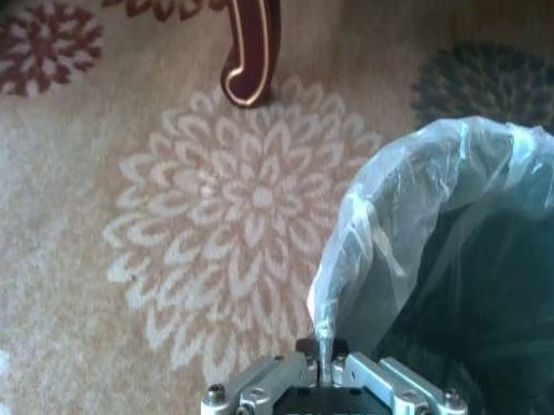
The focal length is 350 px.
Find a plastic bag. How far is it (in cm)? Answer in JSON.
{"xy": [407, 217], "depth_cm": 21.4}
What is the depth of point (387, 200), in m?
0.208
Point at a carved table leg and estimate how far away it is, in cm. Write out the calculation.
Position in the image: (251, 45)
Endpoints: (233, 38), (280, 39)
Size in pixels = √((280 - 233)² + (39 - 38)²) = 47 px
Actual size ≈ 7.3 cm
Depth = focal length · actual size / size in pixels = 350 · 7.3 / 47 = 54.4 cm
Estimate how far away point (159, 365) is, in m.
0.423
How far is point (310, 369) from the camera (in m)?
0.157
